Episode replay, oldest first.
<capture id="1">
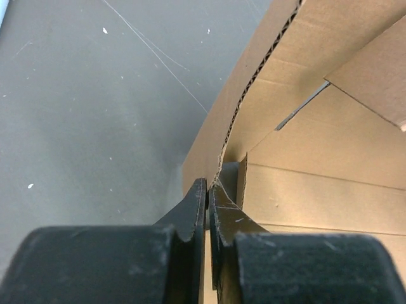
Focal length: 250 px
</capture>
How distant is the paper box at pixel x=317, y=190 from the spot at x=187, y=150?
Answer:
~14.8 centimetres
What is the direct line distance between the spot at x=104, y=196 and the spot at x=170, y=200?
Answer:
~5.7 centimetres
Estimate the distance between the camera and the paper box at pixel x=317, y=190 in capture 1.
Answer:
~26.9 centimetres
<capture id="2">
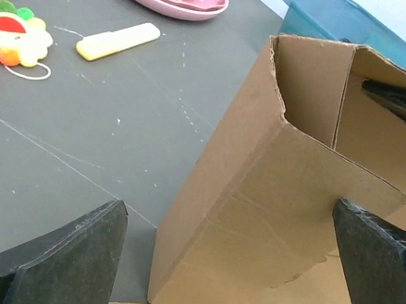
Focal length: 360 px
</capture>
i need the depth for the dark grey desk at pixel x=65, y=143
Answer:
~31.0 centimetres
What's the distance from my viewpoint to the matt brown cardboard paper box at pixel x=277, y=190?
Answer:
~15.1 centimetres
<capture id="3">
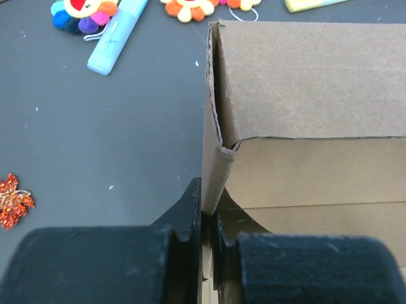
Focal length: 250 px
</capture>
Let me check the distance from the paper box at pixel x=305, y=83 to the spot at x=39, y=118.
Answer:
~24.8 centimetres
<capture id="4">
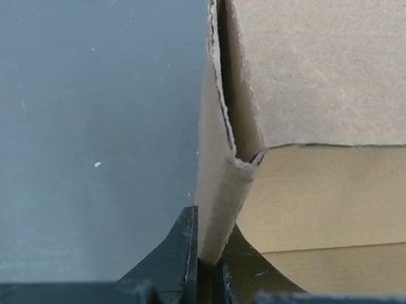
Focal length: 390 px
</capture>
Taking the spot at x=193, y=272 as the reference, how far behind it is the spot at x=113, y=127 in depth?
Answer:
~16.5 centimetres
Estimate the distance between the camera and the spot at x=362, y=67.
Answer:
~8.3 centimetres
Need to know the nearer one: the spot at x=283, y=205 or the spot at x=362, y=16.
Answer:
The spot at x=362, y=16
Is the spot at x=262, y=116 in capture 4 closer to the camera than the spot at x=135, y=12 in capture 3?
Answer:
Yes
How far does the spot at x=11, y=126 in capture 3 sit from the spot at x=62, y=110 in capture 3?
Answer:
~4.7 centimetres
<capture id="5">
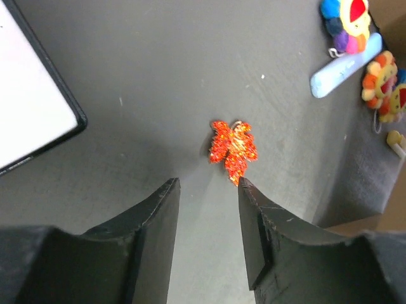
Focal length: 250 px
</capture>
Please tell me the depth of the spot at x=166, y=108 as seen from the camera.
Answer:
~14.5 centimetres
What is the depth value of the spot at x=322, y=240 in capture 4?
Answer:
~22.7 centimetres
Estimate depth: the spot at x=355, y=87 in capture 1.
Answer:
~13.6 centimetres
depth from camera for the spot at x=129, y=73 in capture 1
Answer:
~24.2 centimetres
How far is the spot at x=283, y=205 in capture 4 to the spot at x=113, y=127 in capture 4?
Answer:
~12.0 centimetres
